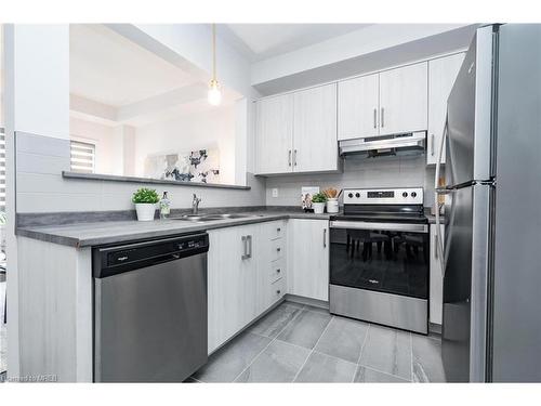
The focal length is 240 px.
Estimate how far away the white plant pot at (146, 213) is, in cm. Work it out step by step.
Edges: (135, 208), (156, 208)
Actual size ≈ 13.9 cm
Size in pixels = 156 - 135 = 21 px
Depth = focal length * actual size / size in pixels = 240 * 13.9 / 21 = 158.9 cm
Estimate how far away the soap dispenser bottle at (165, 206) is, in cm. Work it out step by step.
Edges: (165, 191), (165, 218)
Actual size ≈ 20.8 cm
Size in pixels = 218 - 191 = 27 px
Depth = focal length * actual size / size in pixels = 240 * 20.8 / 27 = 184.9 cm
